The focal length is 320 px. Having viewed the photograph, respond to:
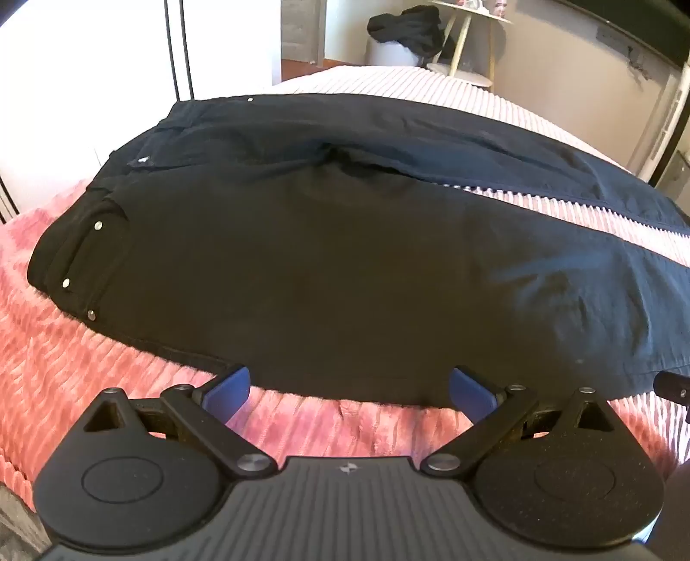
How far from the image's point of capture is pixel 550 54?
117.9 centimetres

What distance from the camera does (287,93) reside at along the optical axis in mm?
447

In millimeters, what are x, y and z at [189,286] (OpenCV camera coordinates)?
(-119, -6, 221)

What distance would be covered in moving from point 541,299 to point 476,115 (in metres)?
0.367

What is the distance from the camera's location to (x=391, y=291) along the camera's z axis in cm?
23.6

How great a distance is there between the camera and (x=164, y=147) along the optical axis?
0.328 m

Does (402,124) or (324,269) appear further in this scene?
(402,124)

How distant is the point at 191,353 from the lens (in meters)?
0.194

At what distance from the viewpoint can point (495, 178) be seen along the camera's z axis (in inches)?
13.01

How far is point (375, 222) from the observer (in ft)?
0.921

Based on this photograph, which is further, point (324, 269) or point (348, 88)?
point (348, 88)

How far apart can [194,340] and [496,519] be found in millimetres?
204

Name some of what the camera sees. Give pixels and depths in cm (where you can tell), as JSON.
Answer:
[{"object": "bed", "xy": [65, 367]}, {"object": "pants", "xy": [324, 259], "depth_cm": 24.9}]

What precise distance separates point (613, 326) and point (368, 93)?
0.526 m

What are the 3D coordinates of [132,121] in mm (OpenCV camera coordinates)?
(-809, -641, 876)

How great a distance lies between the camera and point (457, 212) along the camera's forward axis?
29.7 cm

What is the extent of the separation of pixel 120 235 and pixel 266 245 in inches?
5.55

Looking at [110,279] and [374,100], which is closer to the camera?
[110,279]
